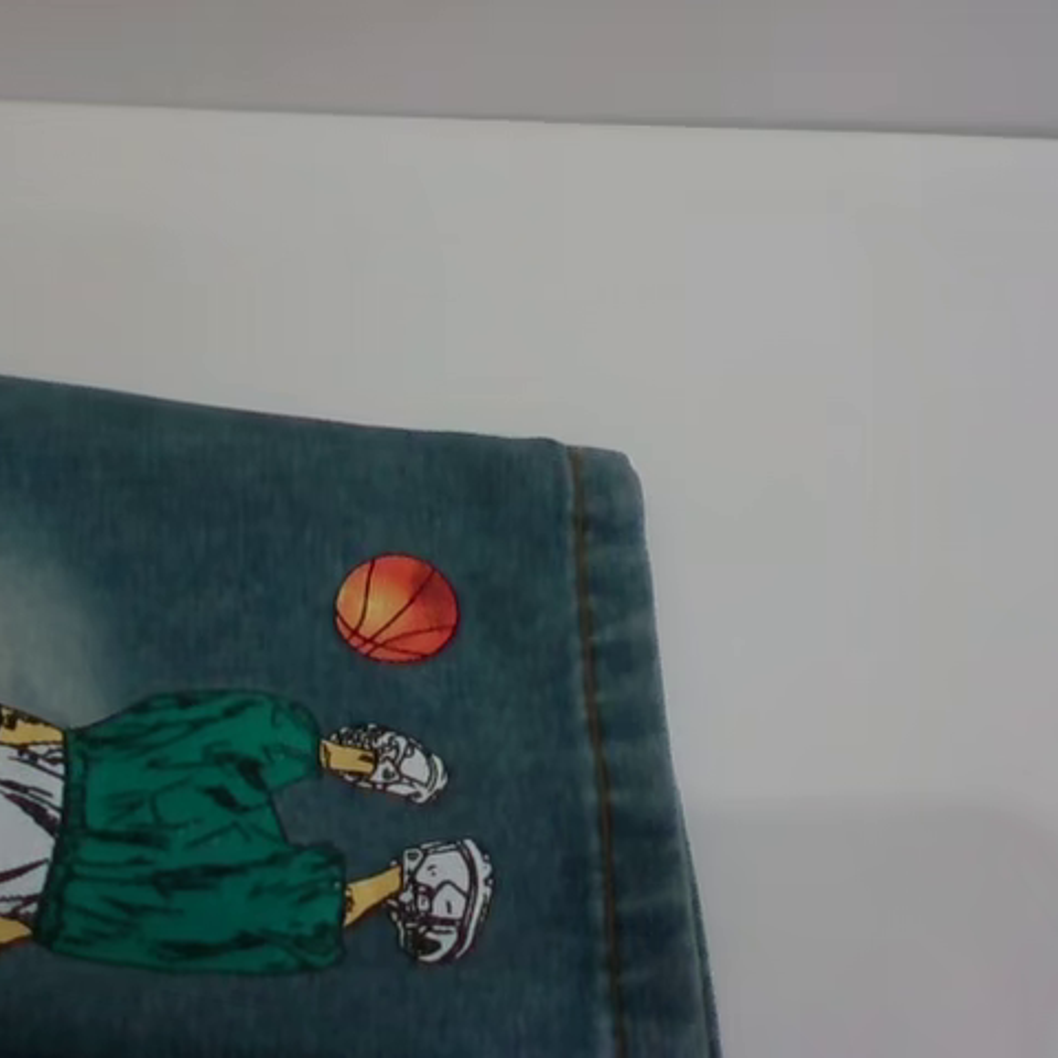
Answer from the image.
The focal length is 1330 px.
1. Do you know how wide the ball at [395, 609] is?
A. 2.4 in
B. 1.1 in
B
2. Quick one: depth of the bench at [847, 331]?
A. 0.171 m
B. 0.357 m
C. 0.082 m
B
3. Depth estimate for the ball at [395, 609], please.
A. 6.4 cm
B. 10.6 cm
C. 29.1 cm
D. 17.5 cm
C
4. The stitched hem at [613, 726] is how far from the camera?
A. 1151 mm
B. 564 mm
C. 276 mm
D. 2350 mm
C
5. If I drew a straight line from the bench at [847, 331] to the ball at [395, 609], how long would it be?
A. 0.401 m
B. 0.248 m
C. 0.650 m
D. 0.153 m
D
